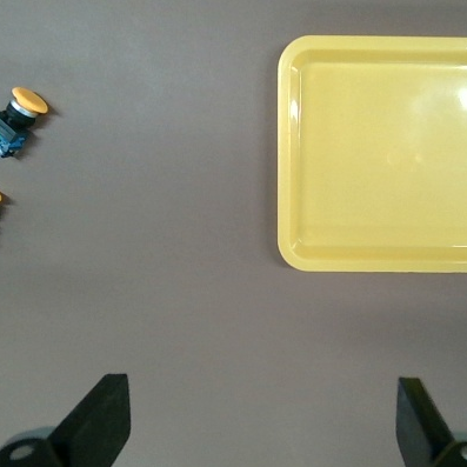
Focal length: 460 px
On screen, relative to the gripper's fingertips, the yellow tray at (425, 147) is higher.
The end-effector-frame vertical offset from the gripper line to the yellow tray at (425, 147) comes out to 10.2 centimeters up.
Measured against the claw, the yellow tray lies right.
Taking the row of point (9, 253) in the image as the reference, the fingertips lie below it.
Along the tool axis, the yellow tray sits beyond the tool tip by 38.9 centimeters.
